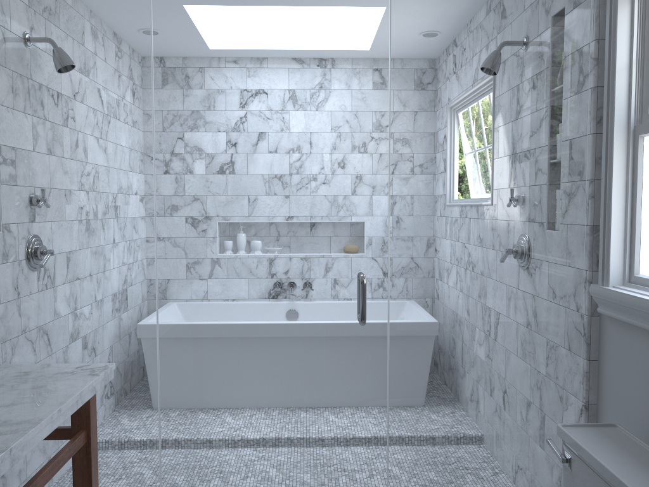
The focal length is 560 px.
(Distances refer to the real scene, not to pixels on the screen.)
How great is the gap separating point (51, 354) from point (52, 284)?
1.96ft

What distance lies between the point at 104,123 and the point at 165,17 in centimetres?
141

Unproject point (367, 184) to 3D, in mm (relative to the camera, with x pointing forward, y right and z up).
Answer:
(6466, 499, 674)

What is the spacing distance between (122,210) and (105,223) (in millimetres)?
337

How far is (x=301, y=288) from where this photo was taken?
595 cm

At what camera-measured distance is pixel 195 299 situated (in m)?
5.92

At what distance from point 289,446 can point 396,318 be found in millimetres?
2016

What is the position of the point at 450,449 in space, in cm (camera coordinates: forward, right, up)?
(466, 104, -170)

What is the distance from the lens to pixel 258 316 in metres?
5.79

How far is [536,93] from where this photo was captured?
5.50m

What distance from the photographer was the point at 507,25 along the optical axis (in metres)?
6.01

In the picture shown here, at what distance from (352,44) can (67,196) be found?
3766mm

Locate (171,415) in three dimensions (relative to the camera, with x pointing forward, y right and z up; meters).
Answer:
(4.85, -1.32, -1.48)

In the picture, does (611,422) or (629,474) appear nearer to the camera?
(629,474)

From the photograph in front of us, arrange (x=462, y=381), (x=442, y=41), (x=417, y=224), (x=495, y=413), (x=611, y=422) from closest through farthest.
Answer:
(x=611, y=422) → (x=495, y=413) → (x=462, y=381) → (x=417, y=224) → (x=442, y=41)

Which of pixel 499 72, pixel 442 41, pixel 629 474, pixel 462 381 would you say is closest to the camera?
pixel 629 474

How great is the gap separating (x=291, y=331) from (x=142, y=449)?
155cm

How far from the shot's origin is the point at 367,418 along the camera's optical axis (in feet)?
15.7

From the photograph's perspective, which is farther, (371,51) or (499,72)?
(371,51)

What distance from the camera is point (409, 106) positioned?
6.88 m

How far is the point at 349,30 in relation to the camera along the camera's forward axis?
6.93 metres

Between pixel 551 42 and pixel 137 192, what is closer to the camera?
pixel 551 42

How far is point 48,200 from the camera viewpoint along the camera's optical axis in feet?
16.5
